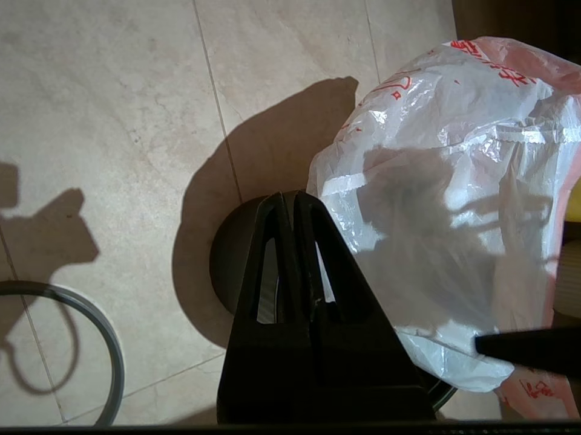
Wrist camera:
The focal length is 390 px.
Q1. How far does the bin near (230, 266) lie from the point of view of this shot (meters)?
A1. 0.518

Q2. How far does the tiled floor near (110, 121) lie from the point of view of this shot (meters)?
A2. 0.486

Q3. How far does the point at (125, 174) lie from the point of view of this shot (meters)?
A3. 0.497

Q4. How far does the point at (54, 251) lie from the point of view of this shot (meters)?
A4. 0.455

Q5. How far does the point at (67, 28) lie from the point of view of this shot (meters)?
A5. 0.455

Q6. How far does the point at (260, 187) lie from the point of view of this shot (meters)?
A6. 0.596

